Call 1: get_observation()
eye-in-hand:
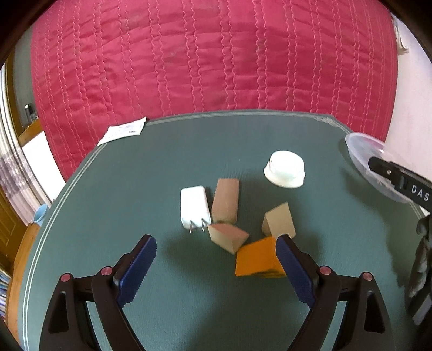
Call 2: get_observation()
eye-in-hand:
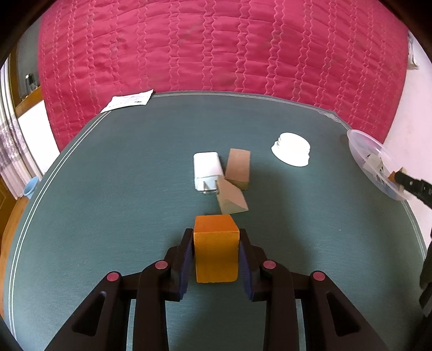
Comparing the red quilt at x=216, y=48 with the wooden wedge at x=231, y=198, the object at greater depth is the red quilt.
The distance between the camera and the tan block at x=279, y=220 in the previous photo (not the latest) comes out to one hundred fifty-four millimetres.
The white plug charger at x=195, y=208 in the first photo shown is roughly thirty millimetres across.
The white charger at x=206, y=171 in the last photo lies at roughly one hundred seventy-two millimetres from the camera.
